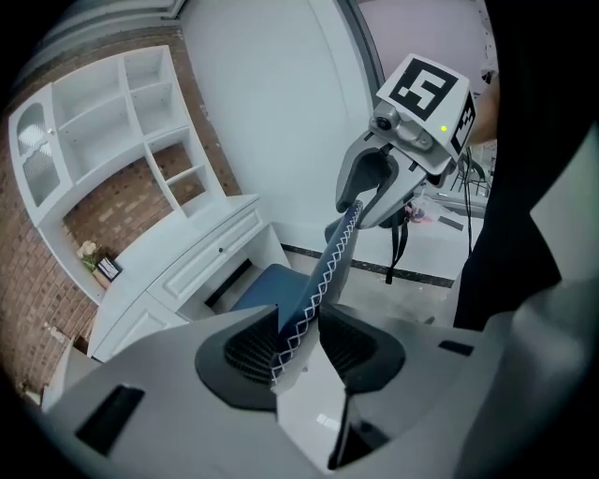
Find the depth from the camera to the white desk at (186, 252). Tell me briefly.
Roughly 17.1 inches from the viewpoint.
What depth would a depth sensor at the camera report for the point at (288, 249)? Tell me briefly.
55.5 inches or so.
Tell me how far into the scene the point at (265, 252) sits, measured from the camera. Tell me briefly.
I'd estimate 39.5 inches.
